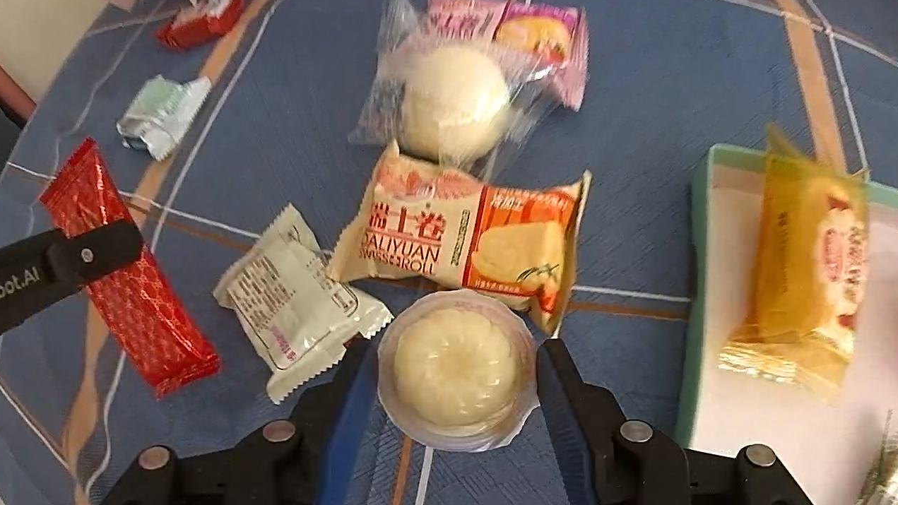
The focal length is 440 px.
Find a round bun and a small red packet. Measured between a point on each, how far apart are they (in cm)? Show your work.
Round bun: at (457, 94), depth ≈ 18.1 cm
Small red packet: at (147, 318), depth ≈ 15.1 cm
Difference across the image ≈ 16.4 cm
Depth difference = 18.1 - 15.1 = 3.0 cm
Straight-line distance = √(difference across the image² + depth difference²) = √(16.4² + 3.0²) = 16.7 cm
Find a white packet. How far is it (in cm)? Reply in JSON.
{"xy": [300, 318], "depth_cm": 17.9}
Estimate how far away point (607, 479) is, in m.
0.066
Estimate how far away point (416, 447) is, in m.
0.166
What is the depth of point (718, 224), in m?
0.178
